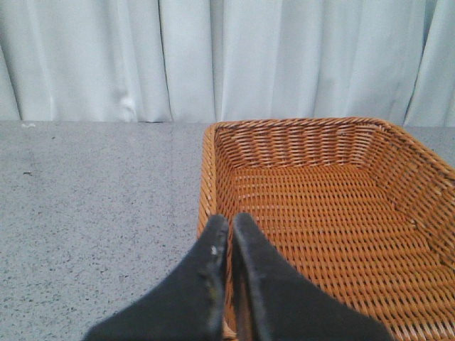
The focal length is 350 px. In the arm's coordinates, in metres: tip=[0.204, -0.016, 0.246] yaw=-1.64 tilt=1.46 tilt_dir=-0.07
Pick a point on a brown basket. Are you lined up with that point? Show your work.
Brown basket: pixel (348, 195)
Where the gripper would land if it went straight down: below the picture
Offset right in the picture ≈ 0.148 m
Offset up in the picture ≈ 0.248 m
Picture right, in the arm's axes = (cos(yaw), sin(yaw)) = (cos(-1.64), sin(-1.64)) = (-0.069, -0.998)
Picture up, in the arm's axes = (-sin(yaw), cos(yaw)) = (0.998, -0.069)
Move = offset right × picture right + offset up × picture up = 0.148 × (-0.069, -0.998) + 0.248 × (0.998, -0.069) = (0.237, -0.165) m
Goal = tip + move = (0.204, -0.016) + (0.237, -0.165) = (0.441, -0.181) m
Length of the move = √(0.237² + (-0.165)²) = 0.289 m
Lined up (within 0.02 m)? 0.289 ≥ 0.02, so no
